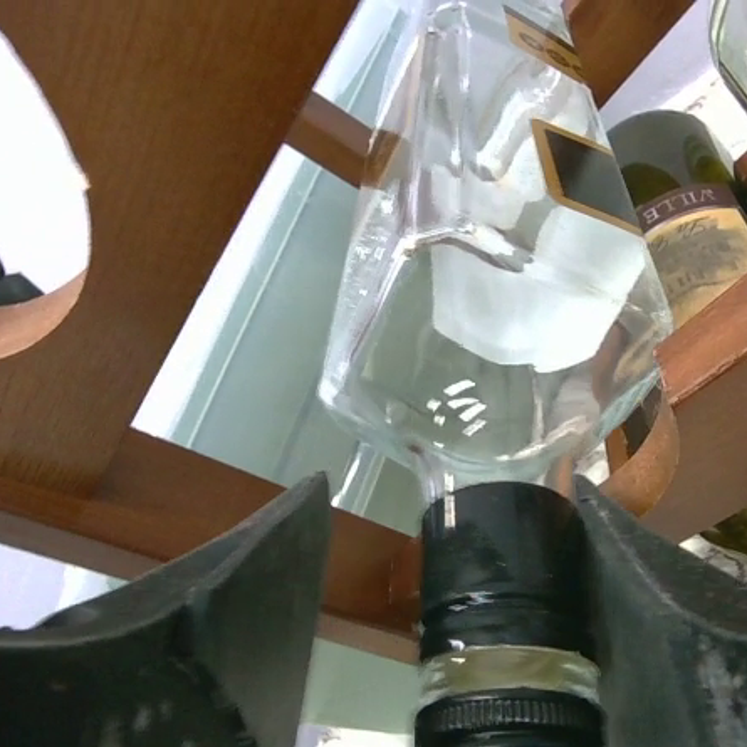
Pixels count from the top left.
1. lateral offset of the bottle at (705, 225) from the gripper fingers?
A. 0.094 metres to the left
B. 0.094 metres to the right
B
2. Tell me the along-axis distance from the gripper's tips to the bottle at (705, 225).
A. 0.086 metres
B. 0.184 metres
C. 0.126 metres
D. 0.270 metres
C
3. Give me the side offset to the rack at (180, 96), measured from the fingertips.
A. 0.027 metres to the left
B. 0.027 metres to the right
A
